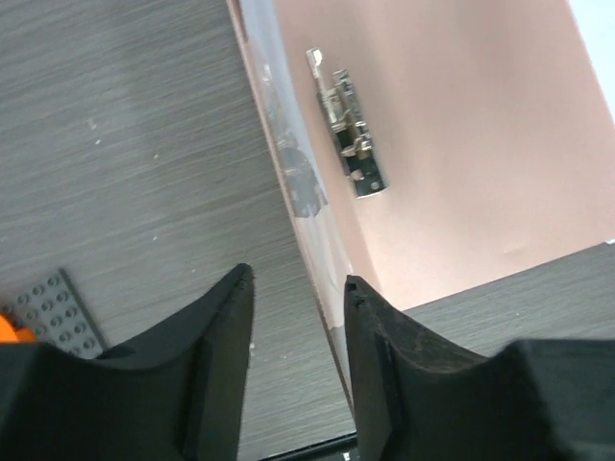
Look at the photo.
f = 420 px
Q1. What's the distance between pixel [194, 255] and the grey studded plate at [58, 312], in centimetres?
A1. 13.1 cm

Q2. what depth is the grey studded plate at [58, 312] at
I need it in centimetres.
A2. 36.6 cm

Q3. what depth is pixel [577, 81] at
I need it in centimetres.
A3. 36.0 cm

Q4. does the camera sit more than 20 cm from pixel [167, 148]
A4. yes

